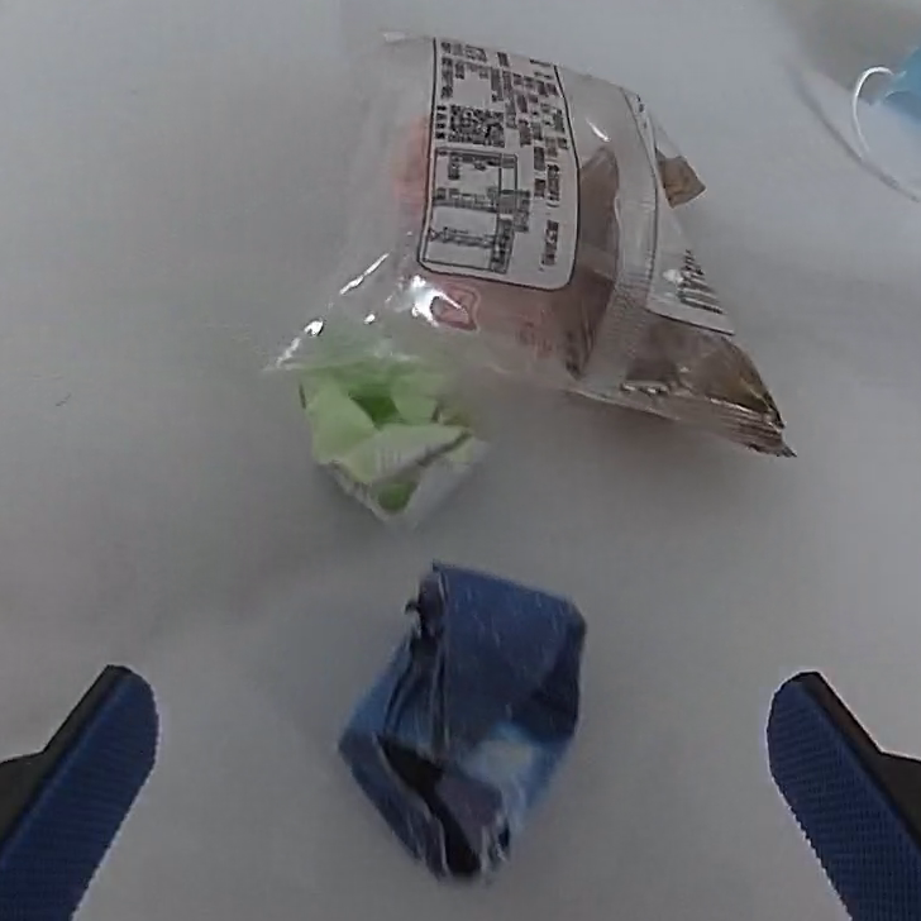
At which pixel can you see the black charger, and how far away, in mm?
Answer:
This image doesn't seem to have a black charger in it.
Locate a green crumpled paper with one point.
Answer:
(392,438)
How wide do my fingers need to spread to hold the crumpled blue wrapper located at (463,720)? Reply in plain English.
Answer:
Width-wise, the crumpled blue wrapper located at (463,720) comes in at 35 millimeters.
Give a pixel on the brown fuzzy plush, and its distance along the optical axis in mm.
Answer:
I don't see any brown fuzzy plush in this image.
